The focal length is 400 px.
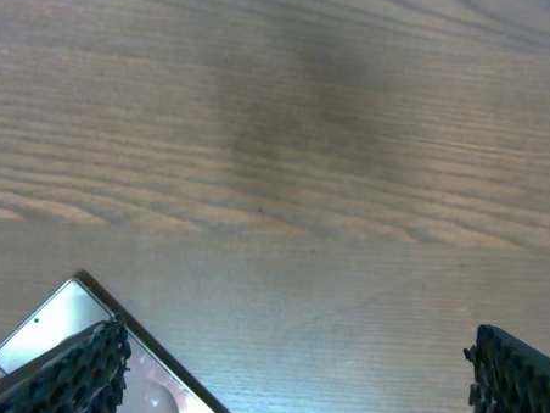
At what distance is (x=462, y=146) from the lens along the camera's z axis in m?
0.338

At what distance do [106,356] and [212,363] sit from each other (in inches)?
8.93

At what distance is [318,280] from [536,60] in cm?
29.7

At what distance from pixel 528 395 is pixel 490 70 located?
0.362 m

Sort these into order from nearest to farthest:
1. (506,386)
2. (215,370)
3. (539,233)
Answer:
1. (506,386)
2. (215,370)
3. (539,233)

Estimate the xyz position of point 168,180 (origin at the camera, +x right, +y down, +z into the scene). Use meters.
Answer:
(-0.084, -0.020, 0.323)

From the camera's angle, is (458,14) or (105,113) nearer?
(105,113)

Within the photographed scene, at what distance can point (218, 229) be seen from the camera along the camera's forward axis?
1.041ft

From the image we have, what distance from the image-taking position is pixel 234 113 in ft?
1.099

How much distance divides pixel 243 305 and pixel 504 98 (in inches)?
11.70

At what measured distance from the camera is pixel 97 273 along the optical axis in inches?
12.13

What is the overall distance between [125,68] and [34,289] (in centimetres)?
18.6

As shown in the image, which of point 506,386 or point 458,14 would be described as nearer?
point 506,386

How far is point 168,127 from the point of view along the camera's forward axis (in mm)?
330

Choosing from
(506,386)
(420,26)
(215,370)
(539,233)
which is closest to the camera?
(506,386)

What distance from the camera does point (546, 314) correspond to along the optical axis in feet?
1.029

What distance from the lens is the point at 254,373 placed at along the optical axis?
29.9 cm

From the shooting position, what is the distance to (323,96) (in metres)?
0.341

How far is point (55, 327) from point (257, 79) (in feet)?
0.800

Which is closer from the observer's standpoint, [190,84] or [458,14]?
[190,84]

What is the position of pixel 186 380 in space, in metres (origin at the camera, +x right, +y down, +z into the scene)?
(-0.064, 0.128, 0.297)

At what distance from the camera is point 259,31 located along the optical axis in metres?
0.350

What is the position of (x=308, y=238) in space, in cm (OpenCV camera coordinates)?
(2.8, 2.5, 31.8)
